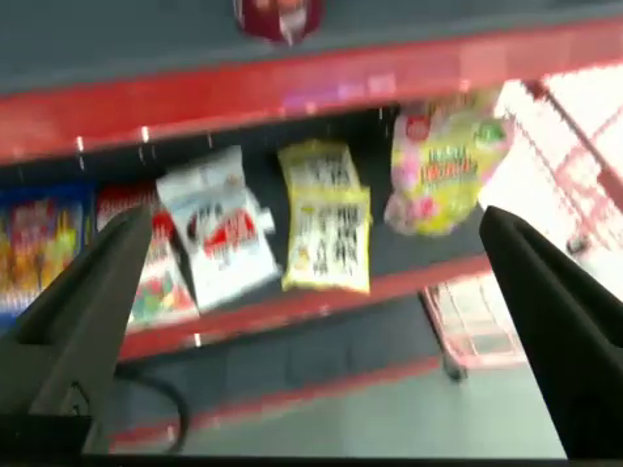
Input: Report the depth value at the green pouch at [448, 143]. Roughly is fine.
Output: approx. 62 centimeters
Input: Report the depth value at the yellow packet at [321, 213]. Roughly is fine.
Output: approx. 71 centimeters
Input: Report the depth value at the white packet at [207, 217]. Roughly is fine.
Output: approx. 66 centimeters
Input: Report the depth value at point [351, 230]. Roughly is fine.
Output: approx. 70 centimeters
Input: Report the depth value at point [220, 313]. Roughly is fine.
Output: approx. 63 centimeters
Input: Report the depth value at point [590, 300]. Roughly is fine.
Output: approx. 9 centimeters
